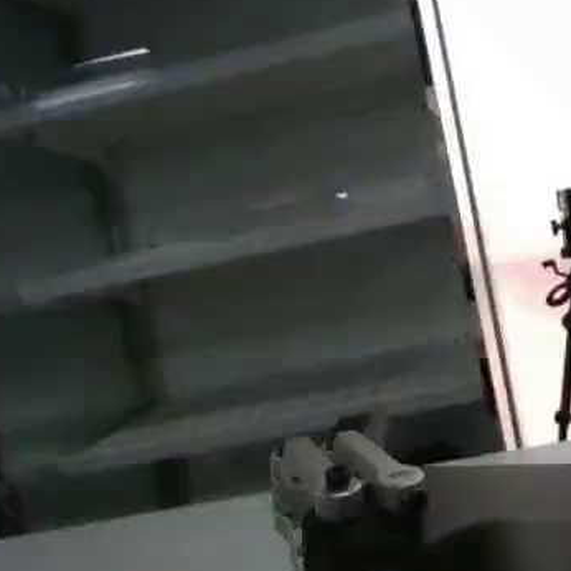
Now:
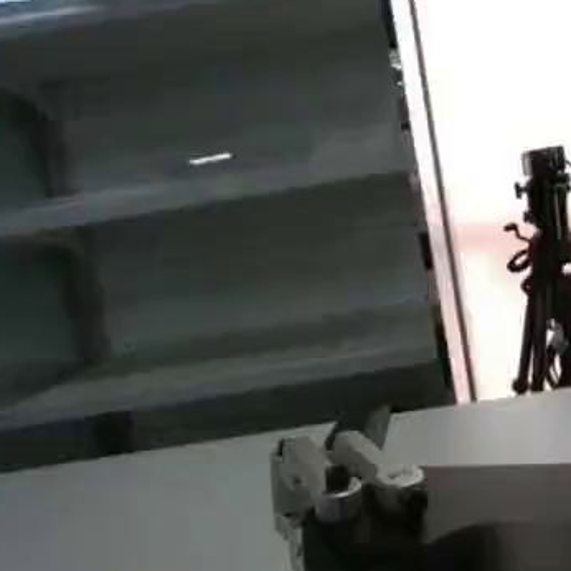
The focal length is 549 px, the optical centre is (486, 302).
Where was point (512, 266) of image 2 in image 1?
[551, 300]
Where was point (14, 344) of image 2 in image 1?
[81, 392]
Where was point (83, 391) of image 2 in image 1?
[144, 437]
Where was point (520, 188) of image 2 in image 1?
[557, 226]
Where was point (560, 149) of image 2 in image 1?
out of view
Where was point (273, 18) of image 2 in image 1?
[315, 77]
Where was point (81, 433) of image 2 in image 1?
[141, 476]
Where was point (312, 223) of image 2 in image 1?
[354, 266]
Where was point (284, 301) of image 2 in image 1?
[329, 342]
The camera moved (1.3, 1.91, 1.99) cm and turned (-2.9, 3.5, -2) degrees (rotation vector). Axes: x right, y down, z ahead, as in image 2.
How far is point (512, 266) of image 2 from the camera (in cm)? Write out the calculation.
Match in image 1: (551, 300)
Lens distortion: small
Corrected for the turn = (551, 300) rotated by (2.9, -3.5, 2) degrees = (518, 274)
Shift in y = 274 - 266 = 8 px, too small to triangulate
Depth: about 133.2 cm
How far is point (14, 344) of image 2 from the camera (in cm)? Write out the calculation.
Match in image 1: (81, 392)
Lens distortion: too large to triangulate
Depth: about 114.5 cm
